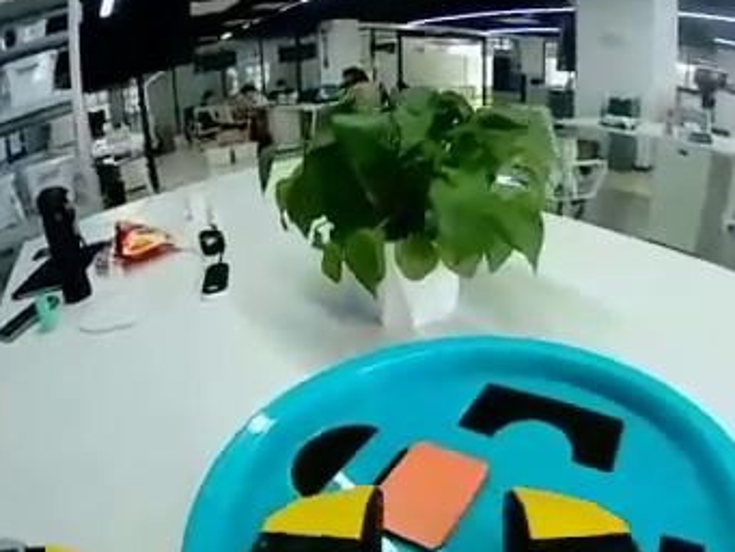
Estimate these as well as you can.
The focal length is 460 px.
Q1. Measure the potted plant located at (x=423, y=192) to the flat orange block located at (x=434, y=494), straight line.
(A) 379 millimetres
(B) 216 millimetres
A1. A

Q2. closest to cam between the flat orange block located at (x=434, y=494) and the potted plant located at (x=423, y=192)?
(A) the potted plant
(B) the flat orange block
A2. B

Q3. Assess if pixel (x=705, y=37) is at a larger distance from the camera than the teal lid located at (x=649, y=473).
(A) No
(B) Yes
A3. B

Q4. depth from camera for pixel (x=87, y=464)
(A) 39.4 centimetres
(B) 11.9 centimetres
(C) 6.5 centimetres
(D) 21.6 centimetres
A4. A

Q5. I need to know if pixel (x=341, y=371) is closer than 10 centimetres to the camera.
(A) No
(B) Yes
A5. A

